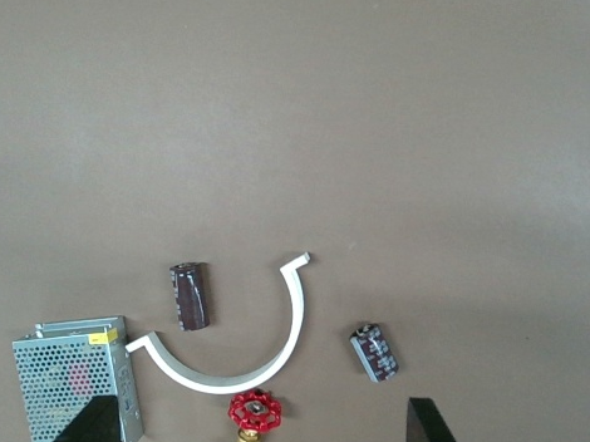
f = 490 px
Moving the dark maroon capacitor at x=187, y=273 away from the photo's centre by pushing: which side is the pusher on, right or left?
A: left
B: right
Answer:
B: right
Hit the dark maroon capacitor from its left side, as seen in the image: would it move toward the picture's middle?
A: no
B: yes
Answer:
B: yes
